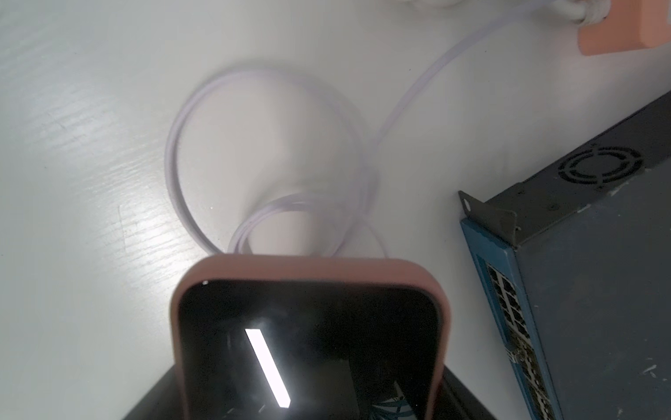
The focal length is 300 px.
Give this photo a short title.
Tabletop with electronics and a cable
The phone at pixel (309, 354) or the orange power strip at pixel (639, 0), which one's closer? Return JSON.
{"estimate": "phone"}
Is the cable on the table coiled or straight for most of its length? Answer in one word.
Coiled
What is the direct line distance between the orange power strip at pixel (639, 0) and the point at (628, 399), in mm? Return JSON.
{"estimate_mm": 269}
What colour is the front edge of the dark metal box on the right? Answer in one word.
Blue
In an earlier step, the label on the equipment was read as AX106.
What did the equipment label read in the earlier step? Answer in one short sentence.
The equipment label read AX106.
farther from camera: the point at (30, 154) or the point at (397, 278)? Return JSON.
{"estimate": "point at (30, 154)"}
